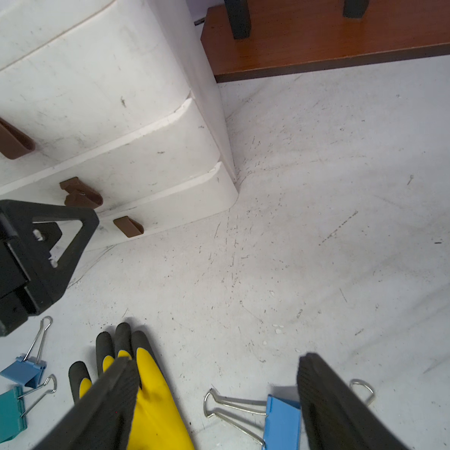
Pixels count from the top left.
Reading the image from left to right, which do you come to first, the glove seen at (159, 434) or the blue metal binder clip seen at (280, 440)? The glove
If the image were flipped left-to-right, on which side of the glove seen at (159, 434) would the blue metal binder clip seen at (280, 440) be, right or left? Left
